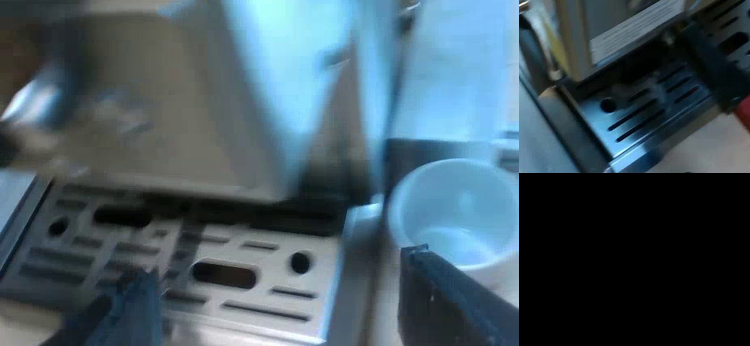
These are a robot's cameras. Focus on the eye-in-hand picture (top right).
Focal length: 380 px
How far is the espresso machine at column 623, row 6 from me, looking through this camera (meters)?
0.214 m.

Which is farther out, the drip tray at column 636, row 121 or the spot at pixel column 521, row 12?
The drip tray at column 636, row 121.

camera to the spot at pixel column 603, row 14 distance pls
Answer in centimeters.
20.8 cm.

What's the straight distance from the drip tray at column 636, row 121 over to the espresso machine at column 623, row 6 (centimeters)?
22.1 cm.

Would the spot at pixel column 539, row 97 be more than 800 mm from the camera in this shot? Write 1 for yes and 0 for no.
0

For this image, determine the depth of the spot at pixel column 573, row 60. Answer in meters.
0.225 m.

